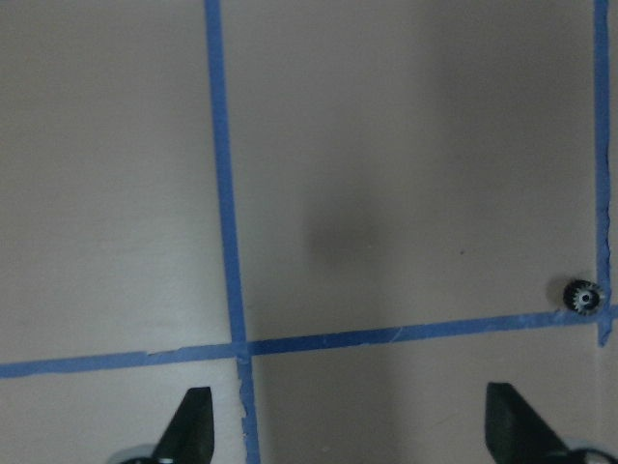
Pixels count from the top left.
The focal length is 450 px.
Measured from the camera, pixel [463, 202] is 291 millimeters away.
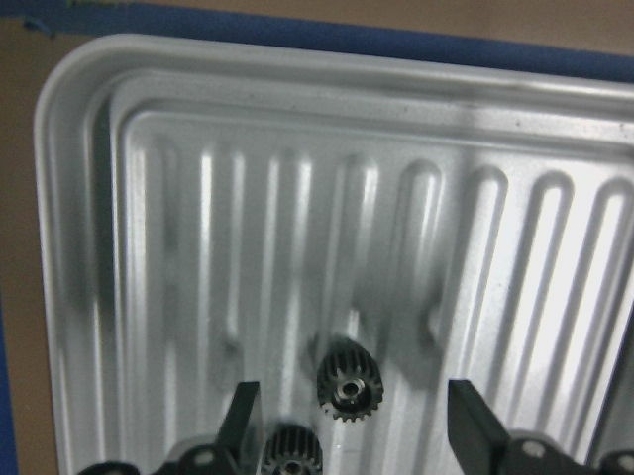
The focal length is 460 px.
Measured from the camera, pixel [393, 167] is 139 millimeters away.
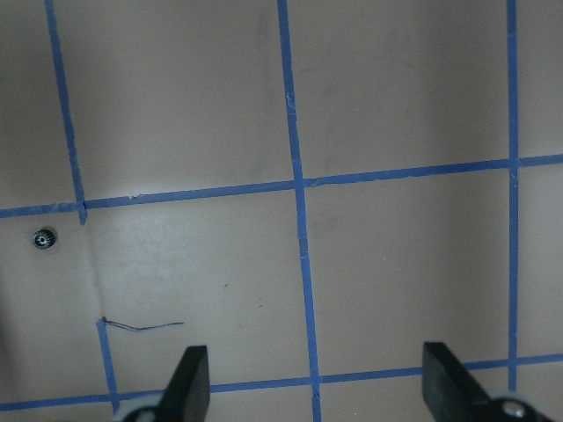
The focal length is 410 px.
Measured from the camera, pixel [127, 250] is 471 millimeters away.
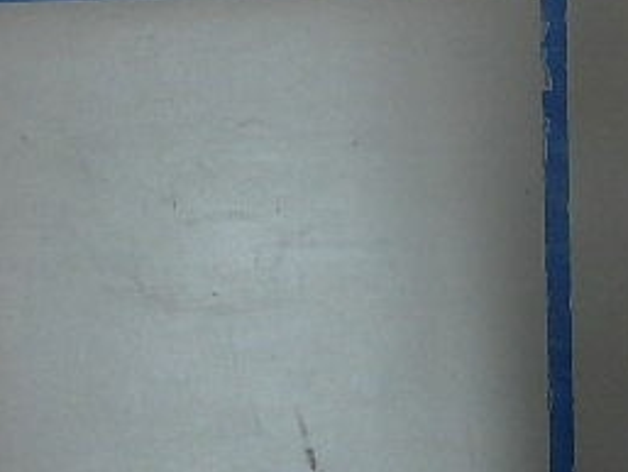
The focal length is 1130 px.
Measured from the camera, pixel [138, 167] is 457 millimeters away.
